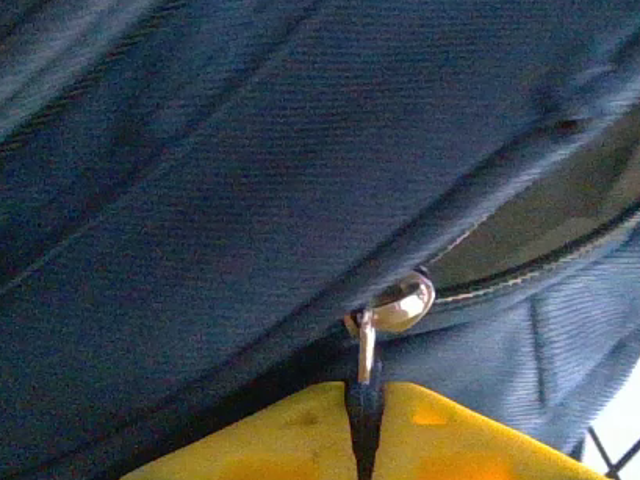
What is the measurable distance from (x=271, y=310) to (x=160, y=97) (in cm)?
3.1

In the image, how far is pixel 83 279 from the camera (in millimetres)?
84

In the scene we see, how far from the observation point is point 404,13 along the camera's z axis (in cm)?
7.7

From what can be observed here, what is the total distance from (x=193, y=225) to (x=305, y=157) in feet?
0.057

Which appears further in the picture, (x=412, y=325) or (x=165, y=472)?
(x=412, y=325)

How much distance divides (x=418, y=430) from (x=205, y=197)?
0.040 metres

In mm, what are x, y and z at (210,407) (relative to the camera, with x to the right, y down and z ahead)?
(-15, 23, 87)

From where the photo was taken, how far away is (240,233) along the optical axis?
0.081 m

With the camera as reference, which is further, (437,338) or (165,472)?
(437,338)

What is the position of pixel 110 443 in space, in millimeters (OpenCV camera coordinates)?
(-28, 27, 87)

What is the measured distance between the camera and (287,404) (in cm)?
8.6

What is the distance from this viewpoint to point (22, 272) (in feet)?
0.283

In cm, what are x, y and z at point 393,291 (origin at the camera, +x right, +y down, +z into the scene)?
(1.0, 0.7, 8.3)

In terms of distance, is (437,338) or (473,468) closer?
(473,468)

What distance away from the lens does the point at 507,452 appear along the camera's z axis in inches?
2.83

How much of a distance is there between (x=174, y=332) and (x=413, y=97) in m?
0.044

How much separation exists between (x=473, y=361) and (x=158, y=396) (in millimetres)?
48

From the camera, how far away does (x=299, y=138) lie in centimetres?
8.0

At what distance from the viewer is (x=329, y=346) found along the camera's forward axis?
0.090 m

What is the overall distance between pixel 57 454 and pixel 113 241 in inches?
1.20

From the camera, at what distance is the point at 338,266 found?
0.081m
